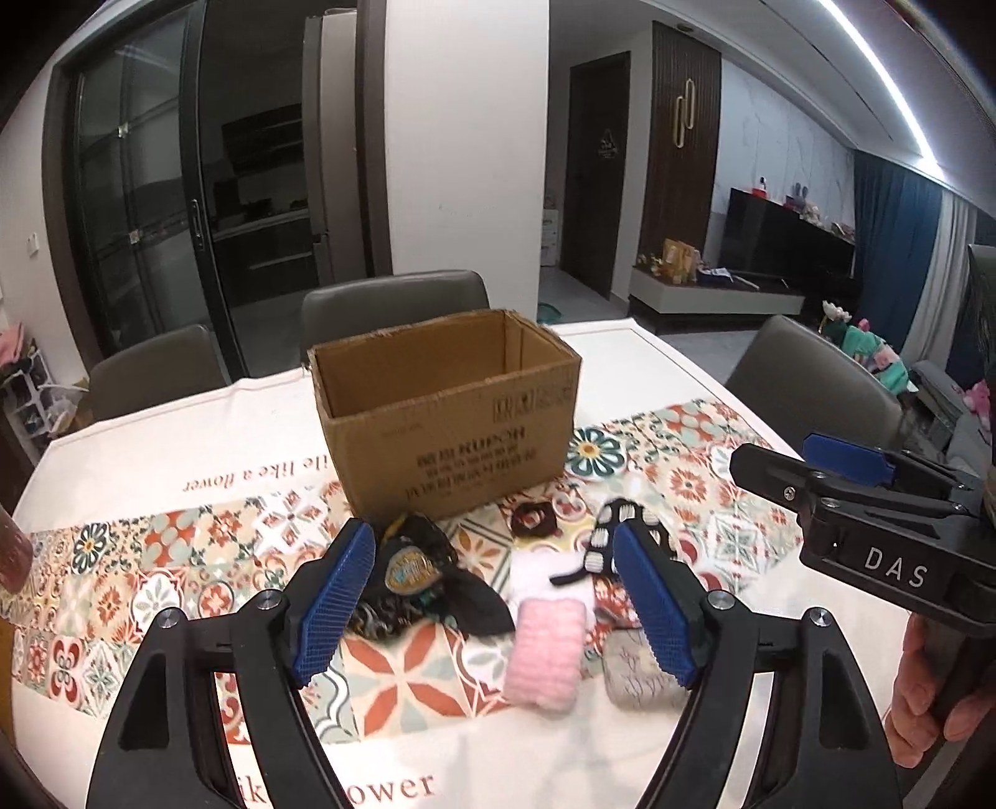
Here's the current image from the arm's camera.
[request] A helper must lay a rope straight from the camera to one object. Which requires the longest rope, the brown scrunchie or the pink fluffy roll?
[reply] the brown scrunchie
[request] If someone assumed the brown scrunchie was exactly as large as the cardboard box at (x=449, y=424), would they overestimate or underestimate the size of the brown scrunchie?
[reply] overestimate
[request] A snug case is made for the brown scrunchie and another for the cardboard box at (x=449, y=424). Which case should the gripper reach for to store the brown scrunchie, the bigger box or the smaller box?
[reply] the smaller box
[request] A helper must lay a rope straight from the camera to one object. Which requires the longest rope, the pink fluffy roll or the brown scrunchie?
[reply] the brown scrunchie
